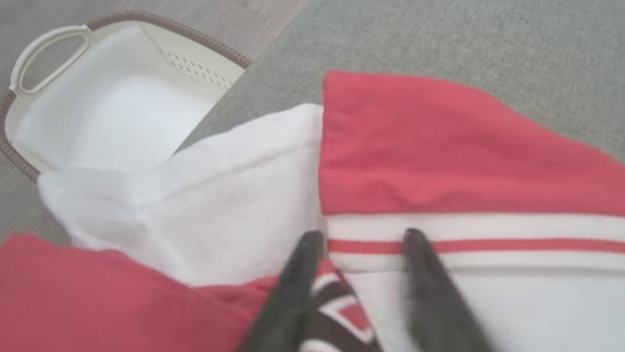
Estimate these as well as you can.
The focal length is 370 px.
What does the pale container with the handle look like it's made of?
Probably plastic
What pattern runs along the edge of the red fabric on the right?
It has a white band with a thin red stripe running through it.
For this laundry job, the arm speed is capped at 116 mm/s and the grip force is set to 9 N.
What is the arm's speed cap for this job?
The arm speed is capped at 116 mm/s.
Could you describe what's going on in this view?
Red and white pieces of clothing or fabric lie on a grey, cloth-like surface, with the blurry dark tips of a gripper over them. A pale container with a handle sits beyond them at the upper left, on what looks like a wooden floor.
Depth comparison between point (366,0) and the grey seat cushion seen at (556,34): which is farther?
point (366,0)
